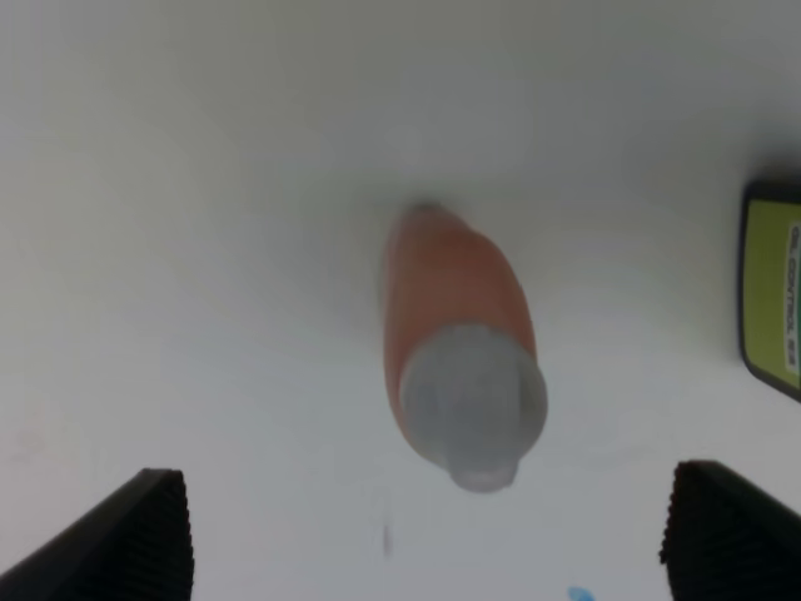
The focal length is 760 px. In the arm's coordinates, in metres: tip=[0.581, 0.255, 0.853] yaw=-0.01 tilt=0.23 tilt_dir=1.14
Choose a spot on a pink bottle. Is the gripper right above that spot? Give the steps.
Pink bottle: at (457, 332)
Where the gripper would land: (423, 472)
Error right in the picture ≈ 0.008 m
Error up in the picture ≈ 0.023 m
Picture right, in the arm's axes = (cos(yaw), sin(yaw)) = (cos(-0.01), sin(-0.01)) = (1.000, -0.010)
Picture up, in the arm's axes = (-sin(yaw), cos(yaw)) = (0.010, 1.000)
Move = error right × picture right + error up × picture up = 0.008 × (1.000, -0.010) + 0.023 × (0.010, 1.000) = (0.008, 0.023) m
New position = tip + move = (0.581, 0.255) + (0.008, 0.023) = (0.589, 0.278) m
Length of the move = √(0.008² + 0.023²) = 0.024 m
Lined up (within 0.02 m)? 0.024 ≥ 0.02, so no
